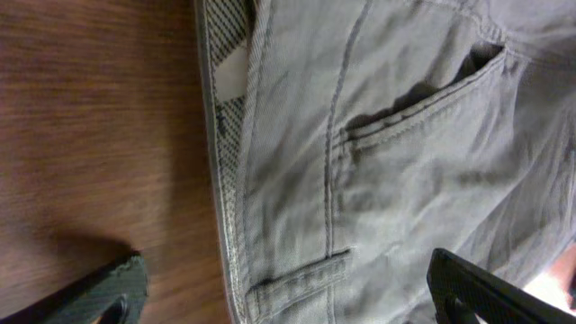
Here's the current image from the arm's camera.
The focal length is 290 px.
6 cm — is the spot at (151, 261) closer than that to the camera? Return a boolean.
Answer:
False
4 cm — is the spot at (193, 106) closer than that to the camera? Return a boolean.
Answer:
False
30 cm — is the spot at (331, 89) closer than that to the camera? Return a boolean.
Answer:
True
